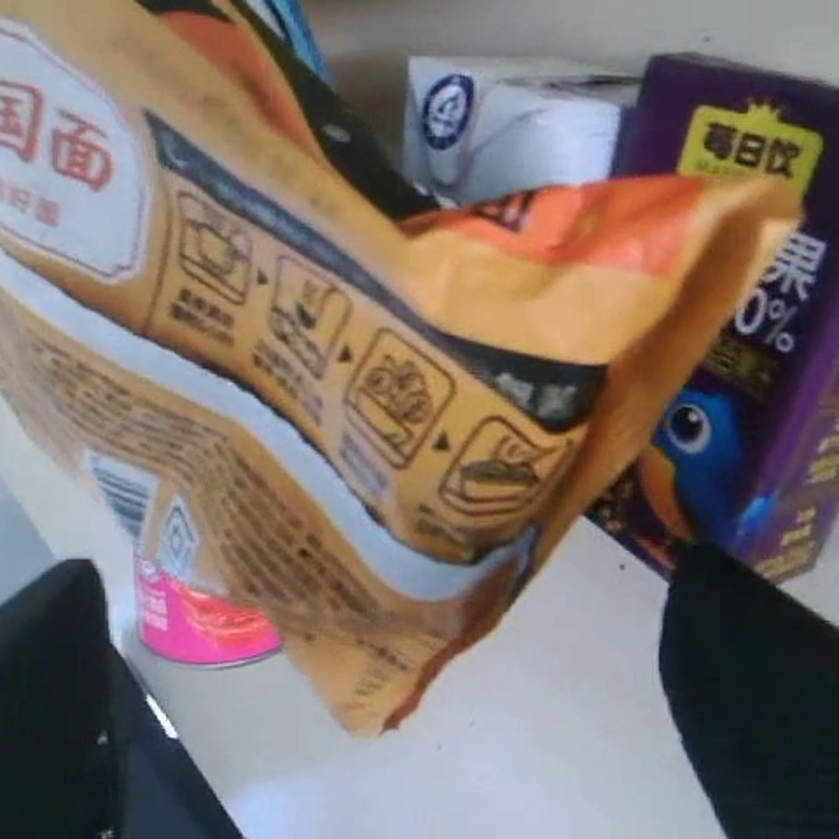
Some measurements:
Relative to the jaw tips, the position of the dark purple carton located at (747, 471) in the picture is higher.
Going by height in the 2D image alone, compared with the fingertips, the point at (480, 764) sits lower.
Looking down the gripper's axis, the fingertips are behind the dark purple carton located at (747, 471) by 1.0 in.
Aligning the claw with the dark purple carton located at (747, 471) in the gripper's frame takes 2.4 in right and 0.4 in up.
